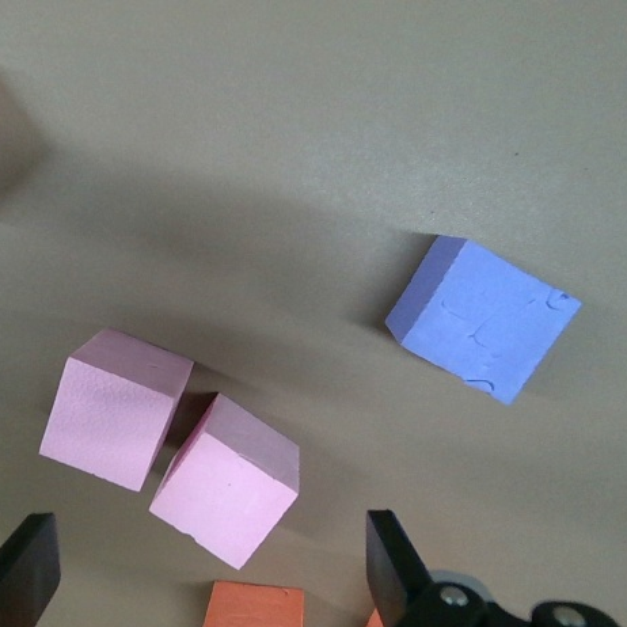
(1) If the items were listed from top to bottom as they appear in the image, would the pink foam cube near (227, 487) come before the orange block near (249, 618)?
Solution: yes
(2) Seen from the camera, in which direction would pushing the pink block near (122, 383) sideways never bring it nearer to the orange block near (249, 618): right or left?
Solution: left
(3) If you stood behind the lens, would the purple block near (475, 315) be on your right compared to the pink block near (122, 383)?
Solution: yes
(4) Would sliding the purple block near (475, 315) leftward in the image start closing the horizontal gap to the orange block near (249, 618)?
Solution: yes
